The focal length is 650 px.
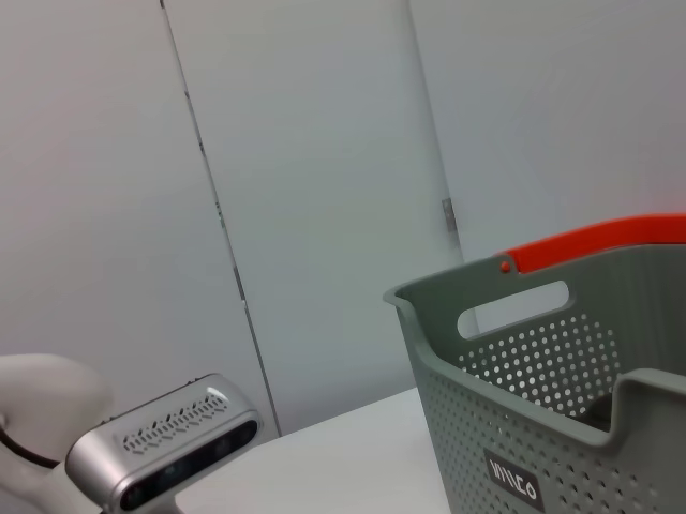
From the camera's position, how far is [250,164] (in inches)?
32.62

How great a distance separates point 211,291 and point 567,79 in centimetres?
48.9

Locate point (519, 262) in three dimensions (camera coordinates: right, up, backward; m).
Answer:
(0.147, -0.003, -0.565)

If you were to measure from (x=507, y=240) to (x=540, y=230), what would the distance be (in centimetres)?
6.4

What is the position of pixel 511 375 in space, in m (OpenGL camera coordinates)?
(0.140, -0.100, -0.563)

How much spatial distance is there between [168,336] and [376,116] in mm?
392

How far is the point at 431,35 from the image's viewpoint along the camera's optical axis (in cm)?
81.1

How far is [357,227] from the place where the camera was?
2.838 ft

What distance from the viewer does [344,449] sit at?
718 mm

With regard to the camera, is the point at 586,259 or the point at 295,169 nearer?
the point at 586,259

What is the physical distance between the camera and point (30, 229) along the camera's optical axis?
786 mm

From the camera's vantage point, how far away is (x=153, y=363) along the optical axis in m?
0.833

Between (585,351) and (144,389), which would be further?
(144,389)

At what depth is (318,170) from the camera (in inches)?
33.32

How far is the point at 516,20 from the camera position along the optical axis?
67.5 cm

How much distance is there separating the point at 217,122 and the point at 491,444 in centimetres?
56.8

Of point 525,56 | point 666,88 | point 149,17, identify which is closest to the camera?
point 666,88

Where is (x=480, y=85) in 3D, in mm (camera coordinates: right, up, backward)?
(151, 201, -752)

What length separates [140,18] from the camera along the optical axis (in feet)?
2.567

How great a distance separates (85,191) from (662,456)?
715mm

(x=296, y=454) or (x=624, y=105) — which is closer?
(x=624, y=105)

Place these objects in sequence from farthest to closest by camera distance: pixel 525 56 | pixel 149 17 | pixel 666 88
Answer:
pixel 149 17, pixel 525 56, pixel 666 88

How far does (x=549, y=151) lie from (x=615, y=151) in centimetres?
8.9
